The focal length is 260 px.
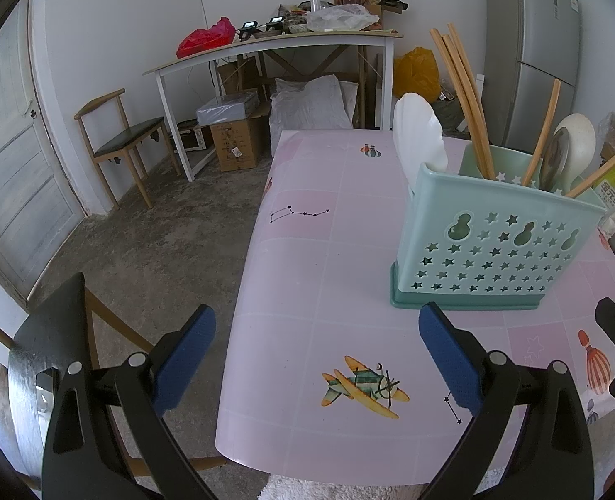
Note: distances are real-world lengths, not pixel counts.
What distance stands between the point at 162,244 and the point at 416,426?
3.748ft

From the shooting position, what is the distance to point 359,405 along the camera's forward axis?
6.65 inches

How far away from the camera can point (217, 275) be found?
87.8 cm

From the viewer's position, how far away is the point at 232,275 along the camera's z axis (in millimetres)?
876

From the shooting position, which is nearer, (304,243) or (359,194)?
(304,243)

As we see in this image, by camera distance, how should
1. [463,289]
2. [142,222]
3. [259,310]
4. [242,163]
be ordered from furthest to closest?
[242,163]
[142,222]
[259,310]
[463,289]

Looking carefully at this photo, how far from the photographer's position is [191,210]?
116.1cm

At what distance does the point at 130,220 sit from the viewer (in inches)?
46.31

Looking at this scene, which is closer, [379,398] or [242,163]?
[379,398]

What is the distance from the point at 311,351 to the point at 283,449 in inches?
3.51

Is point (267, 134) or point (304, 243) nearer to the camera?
point (304, 243)

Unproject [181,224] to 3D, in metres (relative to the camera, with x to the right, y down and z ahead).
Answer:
(-0.597, -0.112, 1.095)

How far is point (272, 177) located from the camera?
0.43 meters

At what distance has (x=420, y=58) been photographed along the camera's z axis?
125.4cm

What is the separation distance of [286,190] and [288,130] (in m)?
0.28

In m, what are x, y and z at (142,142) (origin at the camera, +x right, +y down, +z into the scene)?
(-1.171, -0.731, 1.404)

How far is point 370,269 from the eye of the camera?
0.848 ft

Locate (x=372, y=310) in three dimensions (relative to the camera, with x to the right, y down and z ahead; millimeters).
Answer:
(59, 56, 227)

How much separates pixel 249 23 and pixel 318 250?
5.306ft

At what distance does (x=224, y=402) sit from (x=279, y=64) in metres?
2.01

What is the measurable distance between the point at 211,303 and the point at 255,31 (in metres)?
1.48

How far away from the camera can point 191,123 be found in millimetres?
1587

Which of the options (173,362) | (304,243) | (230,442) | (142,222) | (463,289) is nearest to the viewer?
(173,362)
